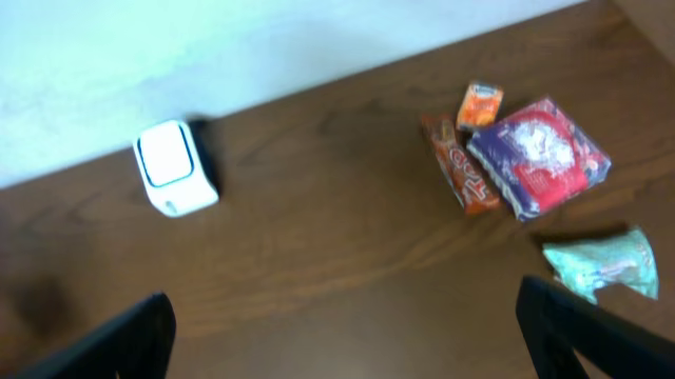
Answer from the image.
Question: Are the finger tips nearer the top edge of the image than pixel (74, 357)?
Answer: yes

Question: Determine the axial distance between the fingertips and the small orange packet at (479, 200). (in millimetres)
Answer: approximately 341 mm

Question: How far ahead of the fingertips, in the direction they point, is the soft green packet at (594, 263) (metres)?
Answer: approximately 0.253 m

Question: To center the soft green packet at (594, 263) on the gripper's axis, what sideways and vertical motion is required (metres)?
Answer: right 0.301 m, down 0.173 m

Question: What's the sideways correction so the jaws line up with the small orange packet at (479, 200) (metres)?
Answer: right 0.193 m

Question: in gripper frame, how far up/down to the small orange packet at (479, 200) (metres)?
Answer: down 0.135 m

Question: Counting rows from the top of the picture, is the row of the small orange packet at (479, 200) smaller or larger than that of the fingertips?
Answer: smaller

